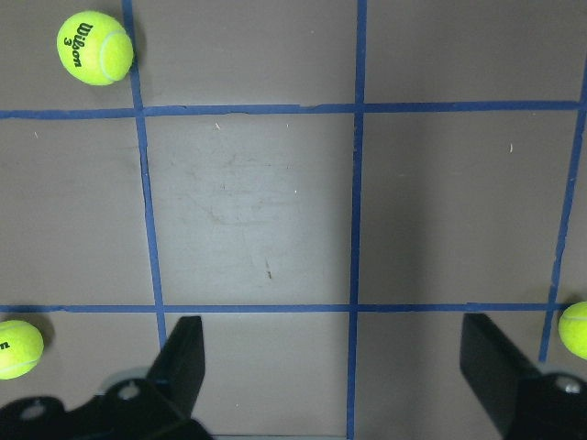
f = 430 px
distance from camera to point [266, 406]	560 mm
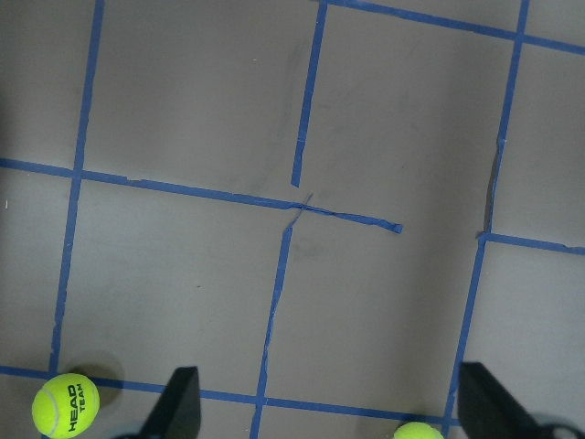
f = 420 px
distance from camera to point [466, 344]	522 mm
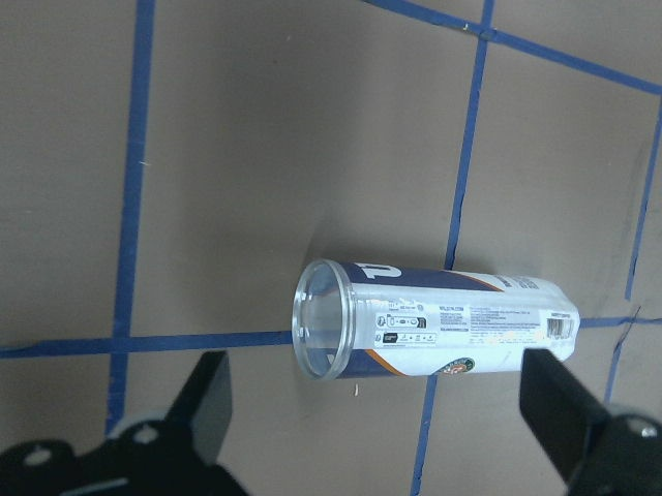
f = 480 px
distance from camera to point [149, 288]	291 mm
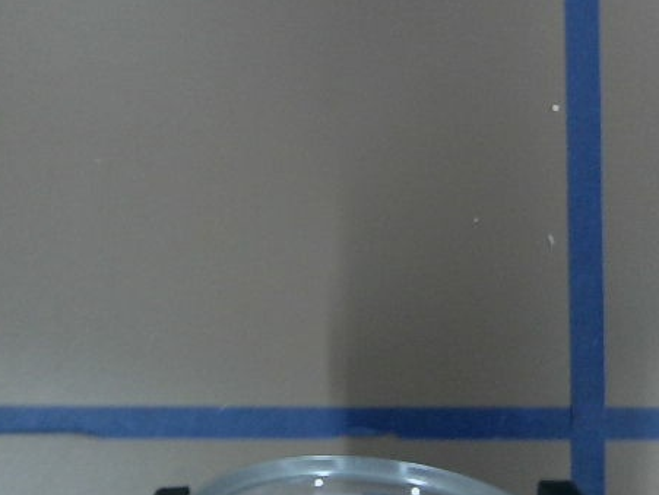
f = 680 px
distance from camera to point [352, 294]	217 mm
